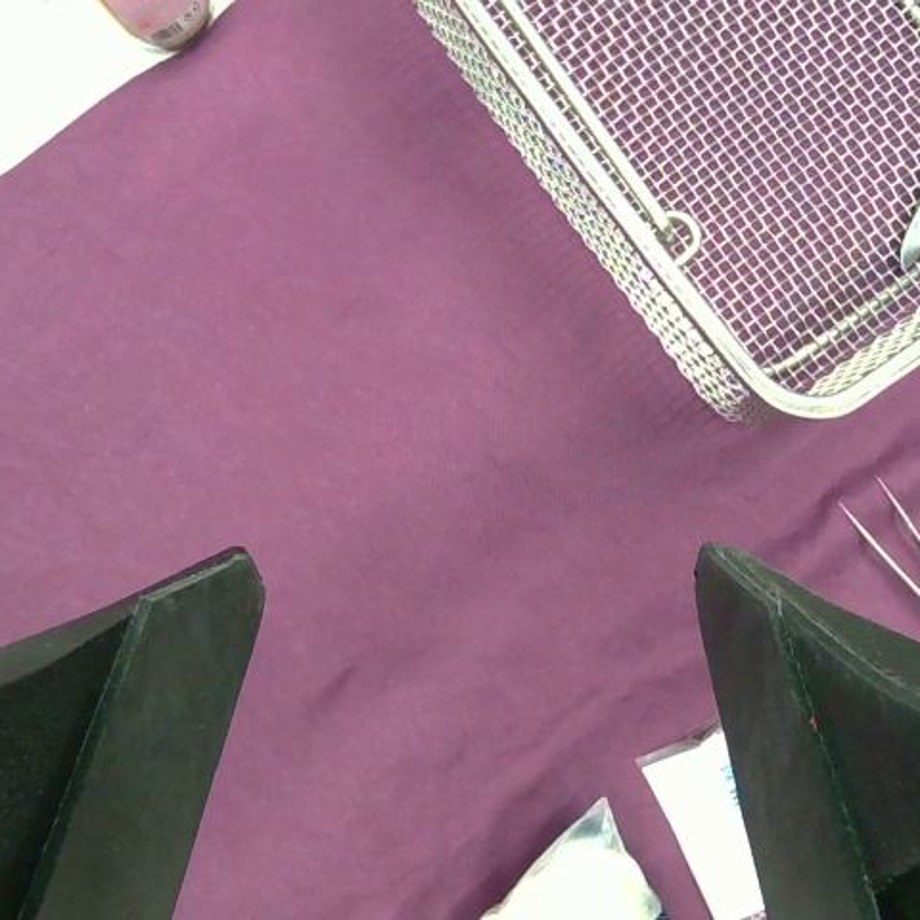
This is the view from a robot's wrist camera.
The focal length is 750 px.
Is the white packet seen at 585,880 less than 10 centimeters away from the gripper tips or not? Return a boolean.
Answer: False
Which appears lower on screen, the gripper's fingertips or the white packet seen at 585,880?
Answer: The white packet seen at 585,880
